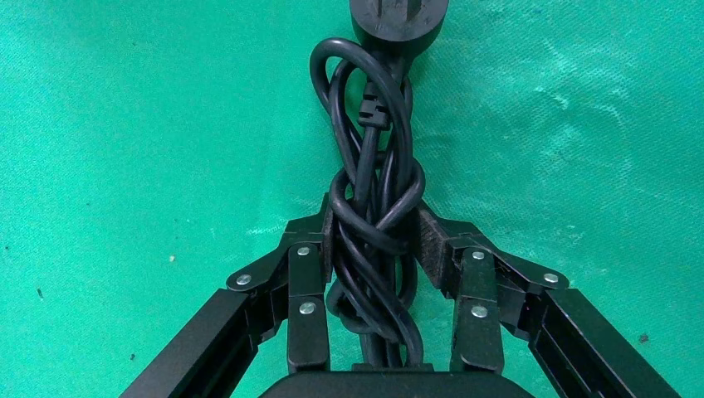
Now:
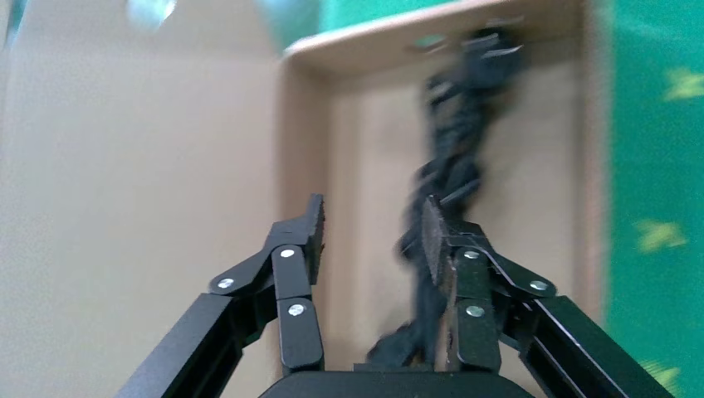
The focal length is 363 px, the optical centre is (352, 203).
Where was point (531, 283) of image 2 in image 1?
on the gripper
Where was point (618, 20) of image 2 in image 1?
out of view
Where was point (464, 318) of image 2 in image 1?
on the gripper
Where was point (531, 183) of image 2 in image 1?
out of view
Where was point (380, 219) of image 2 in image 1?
out of view
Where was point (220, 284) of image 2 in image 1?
on the gripper
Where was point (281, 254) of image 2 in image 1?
on the gripper
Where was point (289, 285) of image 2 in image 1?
on the gripper
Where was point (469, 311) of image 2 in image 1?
on the gripper
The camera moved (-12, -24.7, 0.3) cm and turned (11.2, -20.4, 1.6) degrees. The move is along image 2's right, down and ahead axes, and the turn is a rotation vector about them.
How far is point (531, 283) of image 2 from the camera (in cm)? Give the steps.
Match in image 1: it moves with the camera, so can't triangulate
Depth by eye ≈ 10.8 cm
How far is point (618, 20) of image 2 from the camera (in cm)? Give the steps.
Match in image 1: out of view, so can't triangulate
Depth by eye ≈ 19.2 cm
